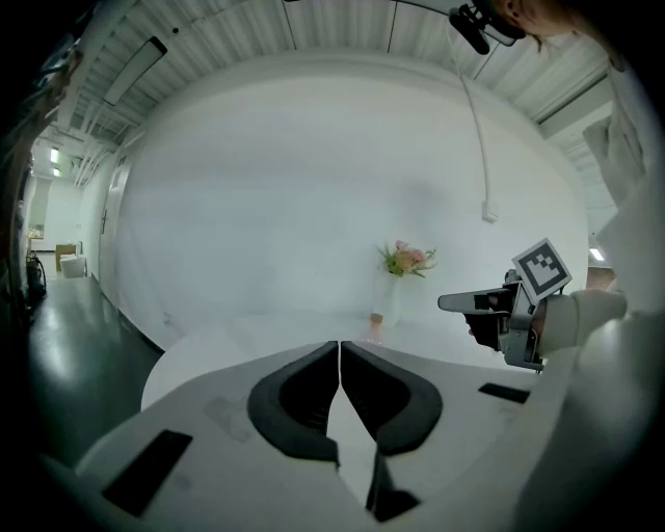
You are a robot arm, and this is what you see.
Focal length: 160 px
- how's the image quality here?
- a bit soft, with fisheye distortion and dark corners
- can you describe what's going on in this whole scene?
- a wide fisheye view looks past a gripper with black fingers toward a white table against a plain white wall. a vase of pink flowers stands on the table, and a person on the right has a second gripper device with a black and white square marker. on the left, a dark floor runs back toward another area.
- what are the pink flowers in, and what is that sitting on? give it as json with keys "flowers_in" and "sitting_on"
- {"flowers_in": "white vase", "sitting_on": "white table"}
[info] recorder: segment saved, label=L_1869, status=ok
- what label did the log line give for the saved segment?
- L_1869
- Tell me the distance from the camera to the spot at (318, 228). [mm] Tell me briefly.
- The spot at (318, 228) sits 615 mm from the camera.
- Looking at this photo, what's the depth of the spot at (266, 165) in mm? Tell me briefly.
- The depth at the spot at (266, 165) is 618 mm.
